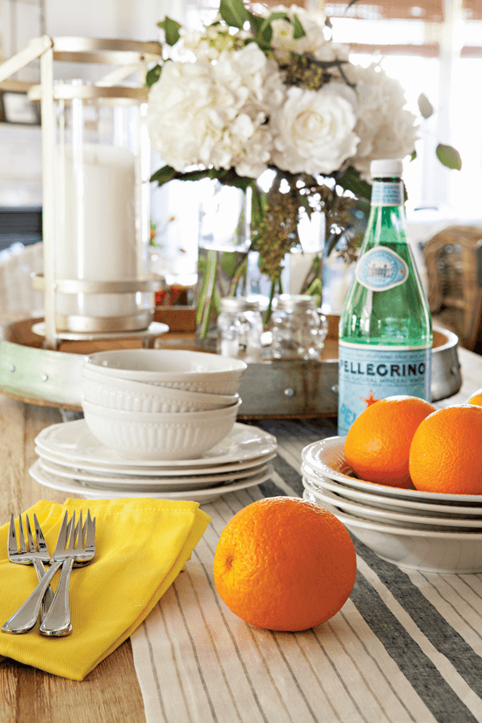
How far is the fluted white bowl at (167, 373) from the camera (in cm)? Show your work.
Edges: (88, 356), (240, 378)
Physical size ~ 15.8 cm
Size in pixels = sqrt((240 - 88)**2 + (378 - 356)**2) = 154 px
Focal length ~ 740 px
Depth = focal length * physical size / size in pixels = 740 * 15.8 / 154 = 75.9 cm
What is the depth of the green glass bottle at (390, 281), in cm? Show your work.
Edges: (388, 160), (383, 399)
Physical size ~ 25.0 cm
Size in pixels = sqrt((388 - 383)**2 + (399 - 160)**2) = 239 px
Depth = focal length * physical size / size in pixels = 740 * 25.0 / 239 = 77.4 cm
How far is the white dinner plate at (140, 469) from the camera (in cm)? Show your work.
Edges: (42, 460), (260, 465)
Physical size ~ 20.7 cm
Size in pixels = sqrt((260 - 42)**2 + (465 - 460)**2) = 218 px
Depth = focal length * physical size / size in pixels = 740 * 20.7 / 218 = 70.3 cm
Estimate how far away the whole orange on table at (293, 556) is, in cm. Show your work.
Edges: (213, 564), (356, 564)
Physical size ~ 8.8 cm
Size in pixels = 356 - 213 = 143 px
Depth = focal length * physical size / size in pixels = 740 * 8.8 / 143 = 45.5 cm
